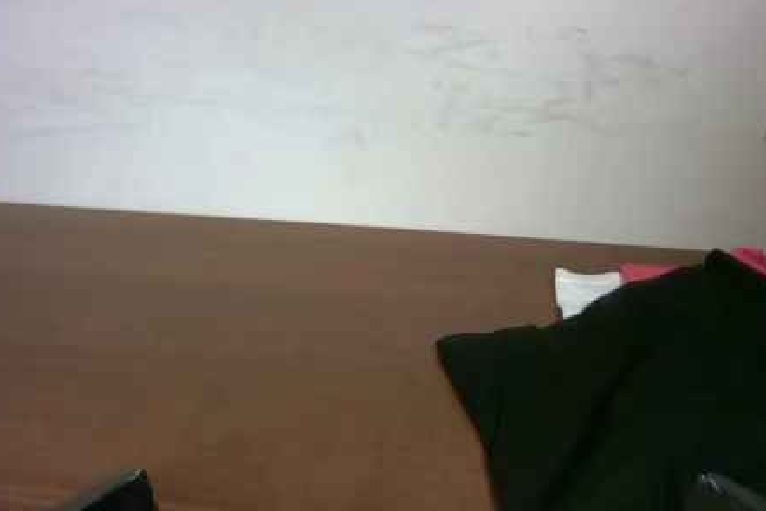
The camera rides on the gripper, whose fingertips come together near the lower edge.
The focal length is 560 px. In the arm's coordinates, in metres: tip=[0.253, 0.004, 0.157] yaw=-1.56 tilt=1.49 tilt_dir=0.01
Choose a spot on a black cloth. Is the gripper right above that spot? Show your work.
Black cloth: pixel (702, 416)
Spot straight below the gripper: below the picture
Offset right in the picture ≈ 0.185 m
Offset up in the picture ≈ 0.206 m
Picture right, in the arm's axes = (cos(yaw), sin(yaw)) = (cos(-1.56), sin(-1.56)) = (0.011, -1.000)
Picture up, in the arm's axes = (-sin(yaw), cos(yaw)) = (1.000, 0.011)
Move = offset right × picture right + offset up × picture up = 0.185 × (0.011, -1.000) + 0.206 × (1.000, 0.011) = (0.208, -0.183) m
Goal = tip + move = (0.253, 0.004) + (0.208, -0.183) = (0.461, -0.179) m
Length of the move = √(0.208² + (-0.183)²) = 0.277 m
Lined up (within 0.02 m)? 0.277 ≥ 0.02, so no
